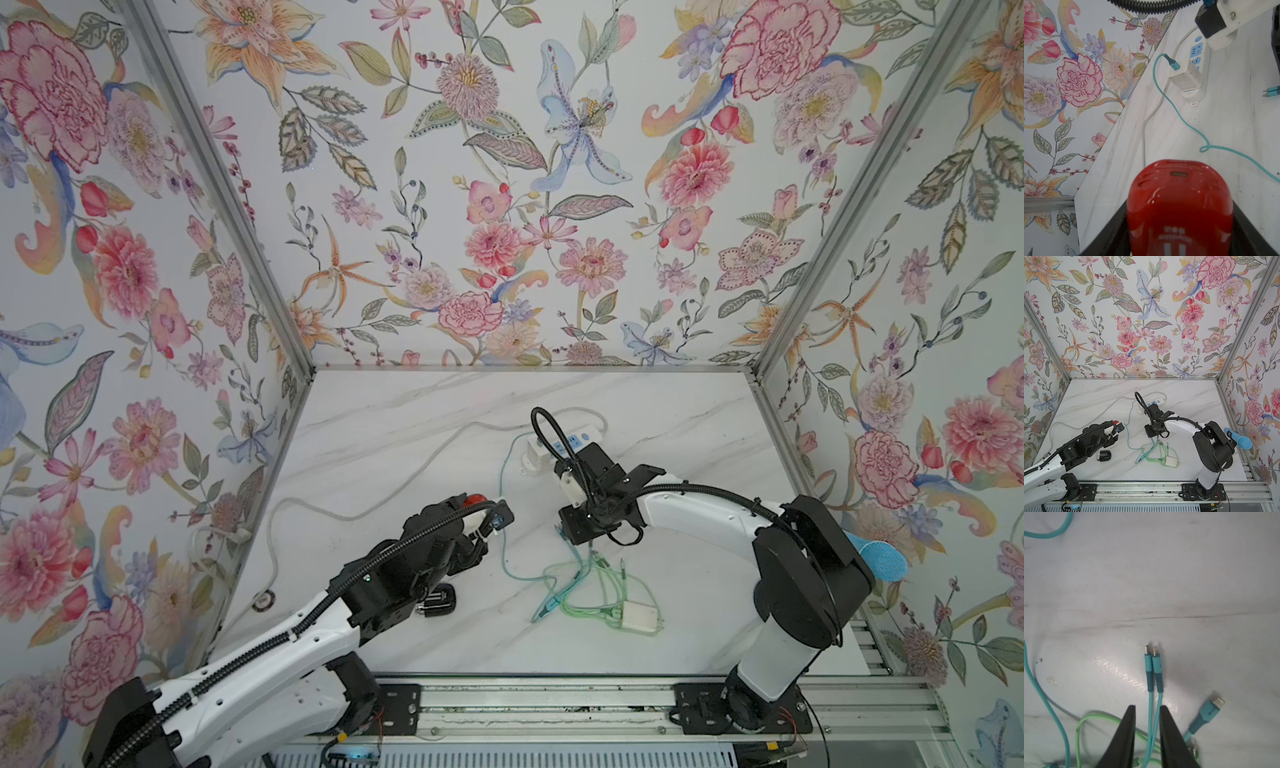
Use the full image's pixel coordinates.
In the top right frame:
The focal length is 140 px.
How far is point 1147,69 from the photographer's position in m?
0.54

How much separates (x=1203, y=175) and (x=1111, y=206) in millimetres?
443

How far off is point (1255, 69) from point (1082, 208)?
0.65m

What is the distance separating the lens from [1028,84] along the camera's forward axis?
483 mm

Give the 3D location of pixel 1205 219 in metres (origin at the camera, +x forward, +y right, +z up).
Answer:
(0.061, 0.024, -0.038)

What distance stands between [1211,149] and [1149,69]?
0.38 meters

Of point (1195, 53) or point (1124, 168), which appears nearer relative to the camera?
point (1195, 53)

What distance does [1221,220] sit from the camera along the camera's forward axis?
0.06 metres

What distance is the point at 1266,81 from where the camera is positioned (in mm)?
216

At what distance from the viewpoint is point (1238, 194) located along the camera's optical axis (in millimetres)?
204

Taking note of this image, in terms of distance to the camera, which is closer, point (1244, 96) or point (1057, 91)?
point (1244, 96)

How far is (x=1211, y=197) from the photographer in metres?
0.06

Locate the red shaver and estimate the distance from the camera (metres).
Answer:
(1176, 193), 0.065 metres

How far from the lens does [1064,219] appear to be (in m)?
0.63

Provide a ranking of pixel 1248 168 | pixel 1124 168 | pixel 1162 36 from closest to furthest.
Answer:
pixel 1248 168 < pixel 1124 168 < pixel 1162 36

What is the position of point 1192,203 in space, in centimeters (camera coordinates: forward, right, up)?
(6.2, 1.9, -3.2)

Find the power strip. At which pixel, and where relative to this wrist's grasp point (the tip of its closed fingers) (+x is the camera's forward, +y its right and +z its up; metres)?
[1197,49], offset (0.238, 0.094, 0.227)

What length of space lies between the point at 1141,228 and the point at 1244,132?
22.6cm

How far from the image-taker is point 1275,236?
15.8 centimetres
